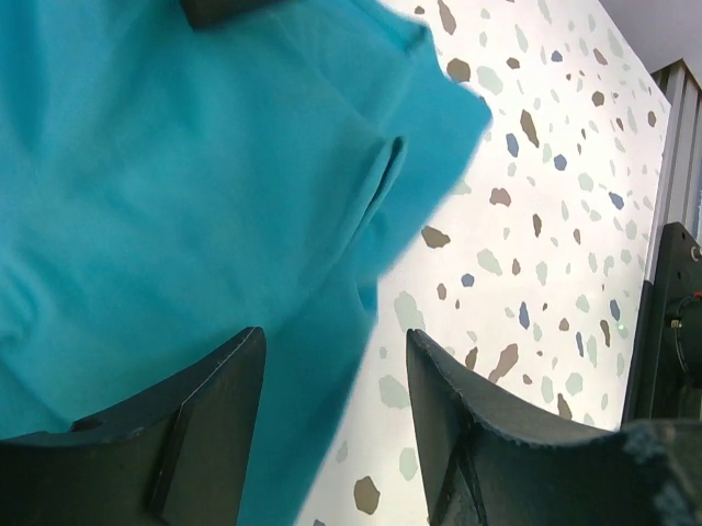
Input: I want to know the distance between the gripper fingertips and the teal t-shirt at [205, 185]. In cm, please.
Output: 7.6 cm
